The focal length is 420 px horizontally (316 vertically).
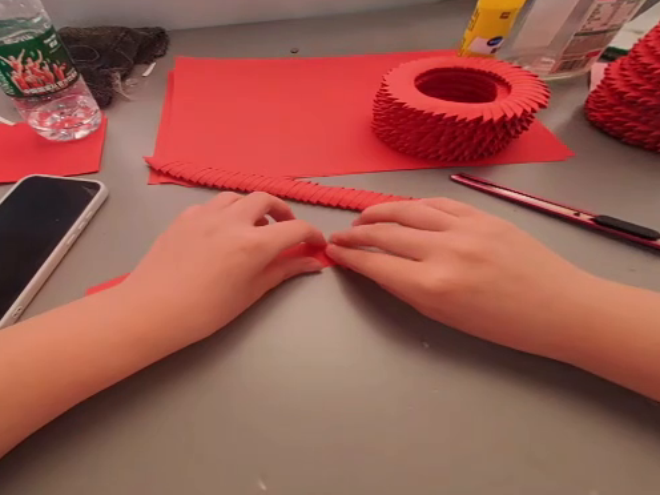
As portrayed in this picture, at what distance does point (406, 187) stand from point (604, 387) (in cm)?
17.0

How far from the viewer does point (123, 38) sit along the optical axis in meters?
0.380

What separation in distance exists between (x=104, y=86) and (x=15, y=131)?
0.342 feet

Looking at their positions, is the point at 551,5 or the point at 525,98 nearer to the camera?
the point at 525,98

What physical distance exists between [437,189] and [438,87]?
116 mm

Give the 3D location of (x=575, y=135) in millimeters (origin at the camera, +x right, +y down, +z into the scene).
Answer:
(188, -119, 369)

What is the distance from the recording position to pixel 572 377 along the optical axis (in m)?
0.242

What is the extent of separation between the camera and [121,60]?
1.234 ft

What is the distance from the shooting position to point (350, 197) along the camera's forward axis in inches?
11.60

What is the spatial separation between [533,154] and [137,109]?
339 mm

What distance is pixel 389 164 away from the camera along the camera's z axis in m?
0.330

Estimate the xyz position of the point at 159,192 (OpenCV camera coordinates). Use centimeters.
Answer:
(-12.7, -5.3, 29.3)

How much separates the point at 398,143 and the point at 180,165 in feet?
0.553

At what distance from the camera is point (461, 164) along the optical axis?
33.5cm

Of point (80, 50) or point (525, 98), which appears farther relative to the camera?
point (80, 50)

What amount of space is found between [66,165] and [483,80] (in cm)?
33.9

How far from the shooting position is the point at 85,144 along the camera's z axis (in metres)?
0.319

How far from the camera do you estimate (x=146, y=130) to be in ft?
1.119

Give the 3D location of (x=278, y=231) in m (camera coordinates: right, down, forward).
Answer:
(-0.026, -0.010, 0.216)

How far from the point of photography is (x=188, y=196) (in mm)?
294
